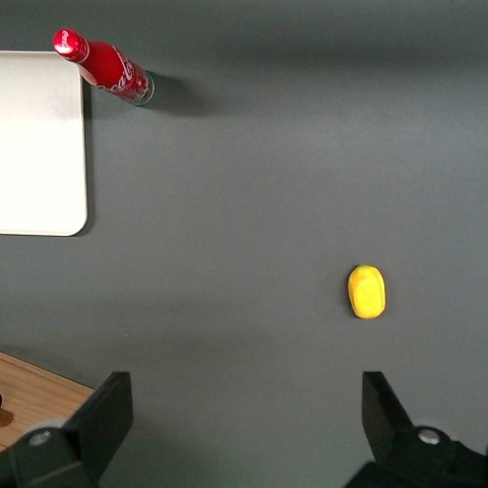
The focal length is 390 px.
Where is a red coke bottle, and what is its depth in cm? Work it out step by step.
Location: (103, 65)
Endpoints: (90, 82), (116, 48)
Size in the image = sqrt((116 - 90)^2 + (82 - 48)^2) = 43 px
Actual size: about 5.0 cm
Distance from the camera = focal length * actual size / size in the image = 390 * 5.0 / 43 = 45.3 cm
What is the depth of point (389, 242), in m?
0.585
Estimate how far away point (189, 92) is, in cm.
56.5
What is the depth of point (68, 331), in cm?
62.1
